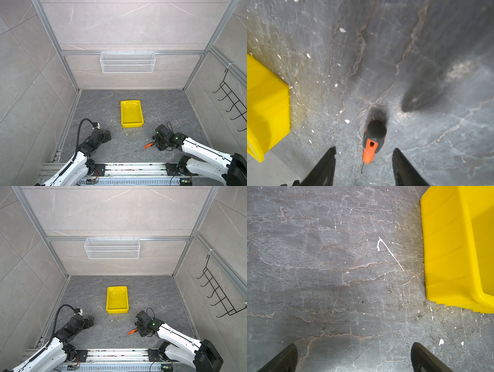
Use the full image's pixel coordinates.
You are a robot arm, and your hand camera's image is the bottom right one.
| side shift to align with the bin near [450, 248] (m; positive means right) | 0.148 |
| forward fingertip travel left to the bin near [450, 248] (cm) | 12.0 |
